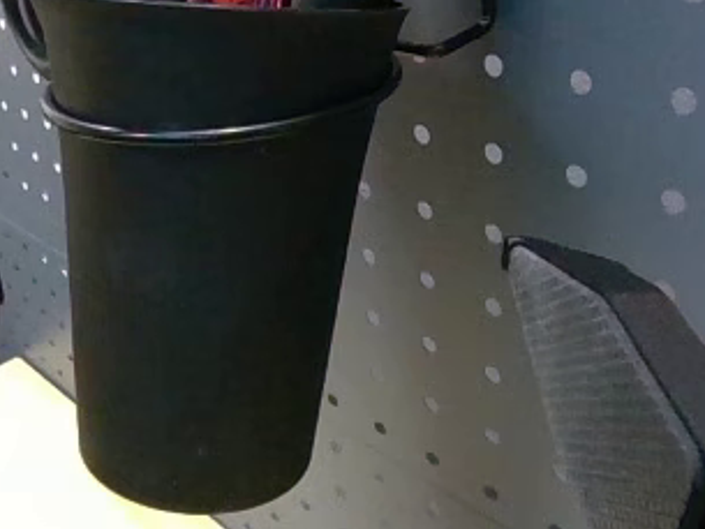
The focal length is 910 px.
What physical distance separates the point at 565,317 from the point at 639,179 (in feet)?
0.352

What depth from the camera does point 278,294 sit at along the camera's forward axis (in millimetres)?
209

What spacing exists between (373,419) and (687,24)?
17.5 centimetres

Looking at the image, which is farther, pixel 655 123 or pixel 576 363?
pixel 655 123

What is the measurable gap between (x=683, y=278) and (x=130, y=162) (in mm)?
125

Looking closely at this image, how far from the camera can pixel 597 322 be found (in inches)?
4.25

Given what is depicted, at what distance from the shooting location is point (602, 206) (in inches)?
8.76

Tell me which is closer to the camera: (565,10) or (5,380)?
(565,10)

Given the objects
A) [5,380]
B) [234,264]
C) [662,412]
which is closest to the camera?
[662,412]

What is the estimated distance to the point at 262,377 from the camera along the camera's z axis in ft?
0.710

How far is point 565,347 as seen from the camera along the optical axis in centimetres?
11.8

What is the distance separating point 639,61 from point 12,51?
304mm

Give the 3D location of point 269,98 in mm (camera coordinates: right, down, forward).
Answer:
(-17, -34, 184)

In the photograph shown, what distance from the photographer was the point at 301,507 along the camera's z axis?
1.284 feet

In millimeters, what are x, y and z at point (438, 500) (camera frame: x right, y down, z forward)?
(28, 79, 318)

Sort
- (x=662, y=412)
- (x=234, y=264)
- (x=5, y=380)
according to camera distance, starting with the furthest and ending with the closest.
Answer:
(x=5, y=380) > (x=234, y=264) > (x=662, y=412)

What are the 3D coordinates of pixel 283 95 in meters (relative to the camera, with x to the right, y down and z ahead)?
(-0.014, -0.034, 0.185)

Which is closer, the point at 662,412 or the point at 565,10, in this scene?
the point at 662,412

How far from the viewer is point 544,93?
0.219 m

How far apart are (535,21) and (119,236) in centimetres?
10.6

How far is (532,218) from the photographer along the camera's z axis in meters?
0.237

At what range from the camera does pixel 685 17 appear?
193mm

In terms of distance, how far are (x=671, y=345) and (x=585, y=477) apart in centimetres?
2.1
